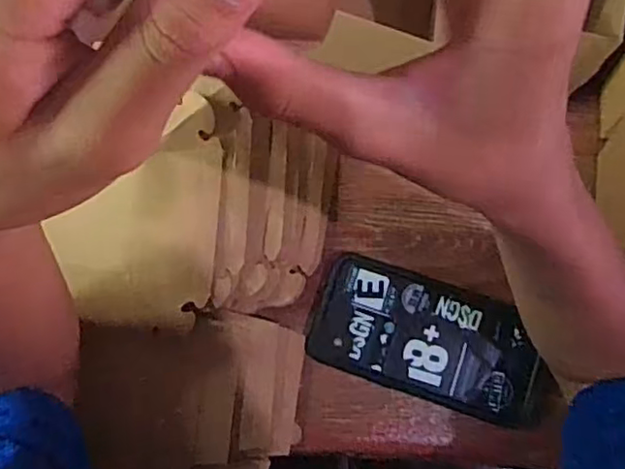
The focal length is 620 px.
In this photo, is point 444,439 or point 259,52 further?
point 444,439

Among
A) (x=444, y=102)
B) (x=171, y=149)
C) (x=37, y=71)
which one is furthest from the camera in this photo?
(x=171, y=149)

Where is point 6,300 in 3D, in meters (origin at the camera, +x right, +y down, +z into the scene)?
(-0.126, 0.027, 0.257)

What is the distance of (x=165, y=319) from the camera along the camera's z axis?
38.5 centimetres

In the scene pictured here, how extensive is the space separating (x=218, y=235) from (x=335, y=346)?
0.10 metres

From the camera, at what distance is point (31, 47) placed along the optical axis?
123mm

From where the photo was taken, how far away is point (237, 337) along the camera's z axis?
0.39m

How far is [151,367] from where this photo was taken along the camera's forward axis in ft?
1.26

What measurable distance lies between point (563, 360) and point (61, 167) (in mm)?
291

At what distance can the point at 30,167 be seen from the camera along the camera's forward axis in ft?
0.45

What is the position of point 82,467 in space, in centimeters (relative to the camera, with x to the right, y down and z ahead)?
(-12.4, 12.5, 33.6)

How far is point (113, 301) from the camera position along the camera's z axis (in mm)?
379

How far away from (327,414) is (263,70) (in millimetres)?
305

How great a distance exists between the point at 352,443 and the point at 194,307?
13.5cm

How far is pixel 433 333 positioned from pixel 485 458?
84mm

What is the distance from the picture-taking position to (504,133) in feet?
0.55

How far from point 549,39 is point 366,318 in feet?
0.94

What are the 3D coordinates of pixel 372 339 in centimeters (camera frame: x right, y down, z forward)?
(3.9, 6.8, 40.5)

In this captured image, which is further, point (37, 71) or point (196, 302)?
point (196, 302)

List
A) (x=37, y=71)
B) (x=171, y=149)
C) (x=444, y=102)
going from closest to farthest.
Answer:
(x=37, y=71), (x=444, y=102), (x=171, y=149)

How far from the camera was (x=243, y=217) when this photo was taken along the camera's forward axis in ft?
1.27

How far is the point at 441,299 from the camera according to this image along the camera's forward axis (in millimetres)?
408

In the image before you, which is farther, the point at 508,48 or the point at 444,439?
the point at 444,439
